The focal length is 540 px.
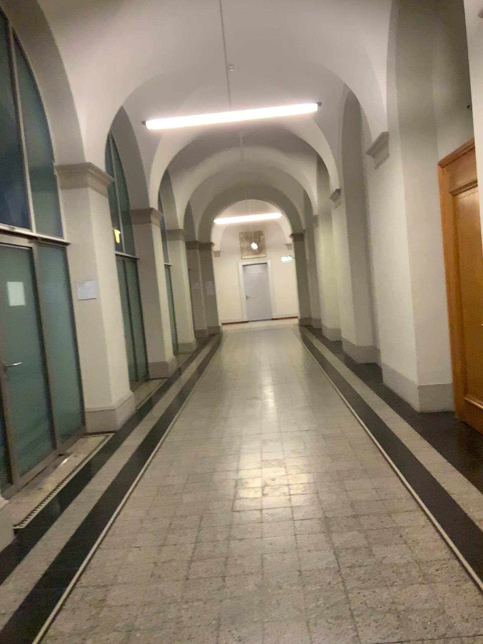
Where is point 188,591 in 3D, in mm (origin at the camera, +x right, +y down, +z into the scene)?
(-260, 1389, 2701)

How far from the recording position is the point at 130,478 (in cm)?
440

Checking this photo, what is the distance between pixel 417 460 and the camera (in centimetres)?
420

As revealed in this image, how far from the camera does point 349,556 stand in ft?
9.47

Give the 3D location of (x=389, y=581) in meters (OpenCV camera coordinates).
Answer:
(0.73, 1.30, 2.62)

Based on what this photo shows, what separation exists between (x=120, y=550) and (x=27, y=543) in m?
0.68

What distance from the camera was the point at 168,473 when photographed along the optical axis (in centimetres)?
443

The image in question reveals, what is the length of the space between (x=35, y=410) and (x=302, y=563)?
3020mm

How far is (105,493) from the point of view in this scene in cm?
414

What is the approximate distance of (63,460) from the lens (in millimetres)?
4891

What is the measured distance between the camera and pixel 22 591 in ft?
9.38

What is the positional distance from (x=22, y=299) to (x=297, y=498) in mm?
2983

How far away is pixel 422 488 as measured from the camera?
3.68 meters

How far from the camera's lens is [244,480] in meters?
4.12

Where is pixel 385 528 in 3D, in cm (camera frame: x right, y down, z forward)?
(85, 125, 316)

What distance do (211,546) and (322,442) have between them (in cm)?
194
